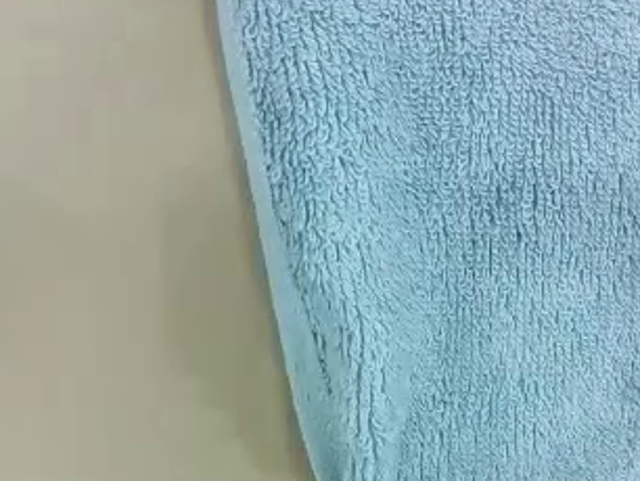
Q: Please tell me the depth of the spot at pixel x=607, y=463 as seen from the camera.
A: 145 mm
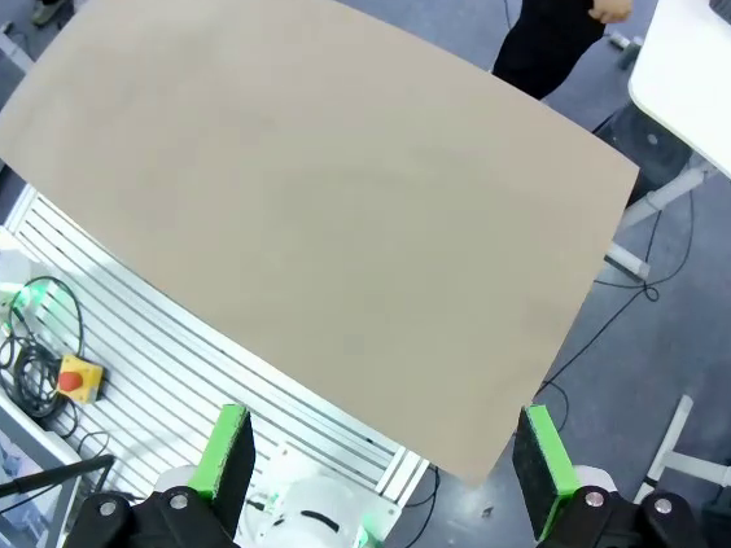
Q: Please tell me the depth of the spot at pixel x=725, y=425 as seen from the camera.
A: 1433 mm
